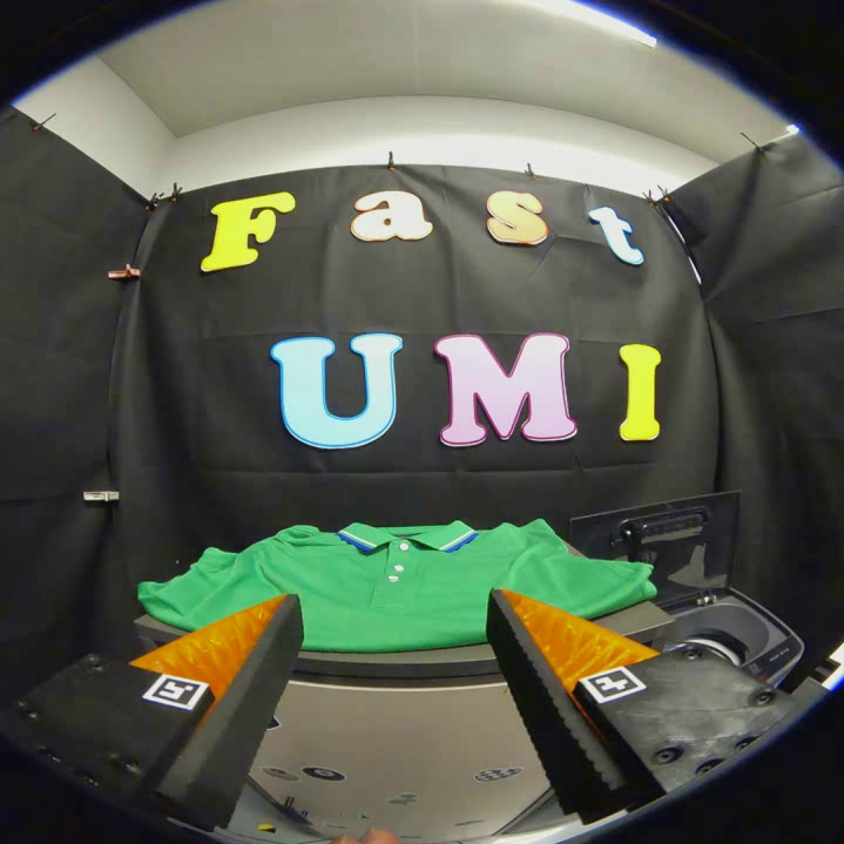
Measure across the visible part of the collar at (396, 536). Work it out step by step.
Real size ≈ 15.8 cm
Edge pixels: (341, 537), (476, 536)
Apparent size = √((476 - 341)² + (537 - 536)²) = 135 px
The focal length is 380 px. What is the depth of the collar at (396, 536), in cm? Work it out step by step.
Depth = focal length · real size / apparent size = 380 · 15.8 / 135 = 44.5 cm
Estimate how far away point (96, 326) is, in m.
0.806
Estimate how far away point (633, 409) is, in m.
0.919
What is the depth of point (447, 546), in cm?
39.2
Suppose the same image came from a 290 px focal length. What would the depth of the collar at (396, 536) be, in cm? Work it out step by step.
Depth = focal length · real size / apparent size = 290 · 15.8 / 135 = 33.9 cm
